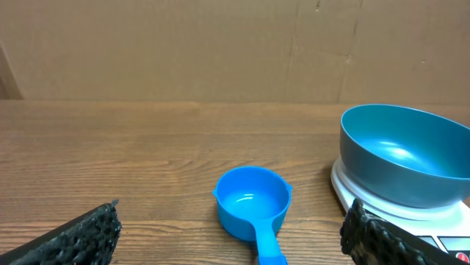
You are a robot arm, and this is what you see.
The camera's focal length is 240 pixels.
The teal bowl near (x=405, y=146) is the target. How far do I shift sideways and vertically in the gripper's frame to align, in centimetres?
right: 25.7 centimetres / down: 10.3 centimetres

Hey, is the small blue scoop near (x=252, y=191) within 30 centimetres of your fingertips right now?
yes

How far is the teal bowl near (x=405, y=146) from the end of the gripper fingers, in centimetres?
36.8 centimetres

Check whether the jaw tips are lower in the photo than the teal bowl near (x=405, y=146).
yes

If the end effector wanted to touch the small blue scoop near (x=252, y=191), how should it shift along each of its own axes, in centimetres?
right: 2.2 centimetres / down: 13.8 centimetres / forward: 18.1 centimetres

